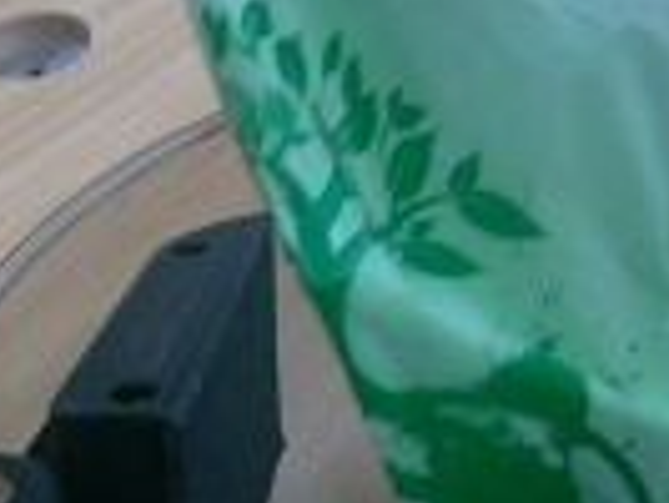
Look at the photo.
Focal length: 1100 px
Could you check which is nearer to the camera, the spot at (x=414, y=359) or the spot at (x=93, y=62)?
the spot at (x=414, y=359)
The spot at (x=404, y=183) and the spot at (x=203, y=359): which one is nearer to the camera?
the spot at (x=203, y=359)
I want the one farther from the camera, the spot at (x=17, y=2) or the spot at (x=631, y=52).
the spot at (x=17, y=2)
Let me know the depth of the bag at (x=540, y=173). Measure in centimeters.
14.1 cm
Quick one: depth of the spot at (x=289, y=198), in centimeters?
14.1 cm
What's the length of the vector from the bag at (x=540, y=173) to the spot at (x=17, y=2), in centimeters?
42.2 cm
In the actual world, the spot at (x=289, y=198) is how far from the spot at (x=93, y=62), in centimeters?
35.7 cm
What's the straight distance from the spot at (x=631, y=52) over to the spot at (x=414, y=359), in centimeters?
4.8 cm
